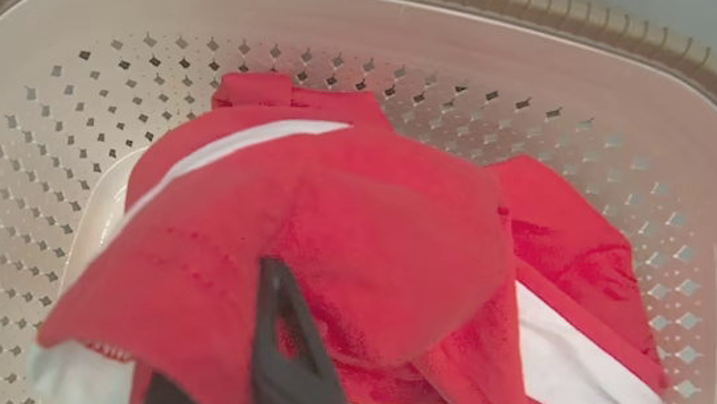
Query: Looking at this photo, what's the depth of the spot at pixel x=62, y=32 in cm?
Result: About 19.1 centimeters
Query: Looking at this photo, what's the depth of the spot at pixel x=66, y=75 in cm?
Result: About 20.8 centimeters
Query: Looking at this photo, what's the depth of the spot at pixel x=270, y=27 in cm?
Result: About 20.3 centimeters
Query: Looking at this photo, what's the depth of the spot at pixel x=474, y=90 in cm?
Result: About 22.2 centimeters
